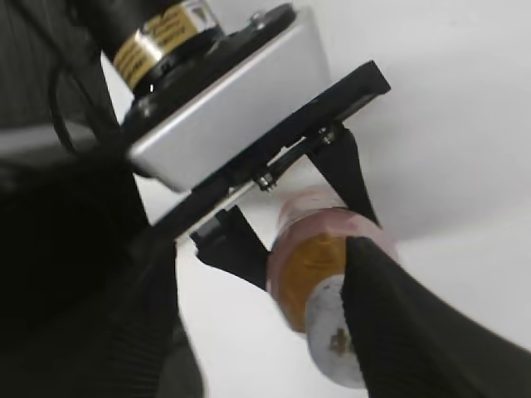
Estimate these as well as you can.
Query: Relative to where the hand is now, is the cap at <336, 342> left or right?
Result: Right!
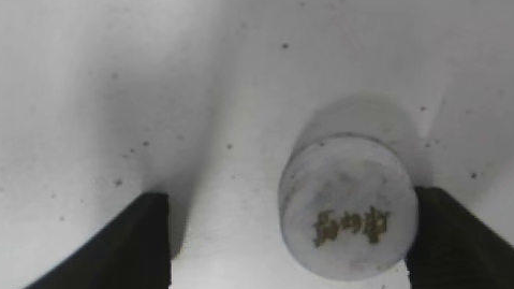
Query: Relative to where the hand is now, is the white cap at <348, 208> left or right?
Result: Right!
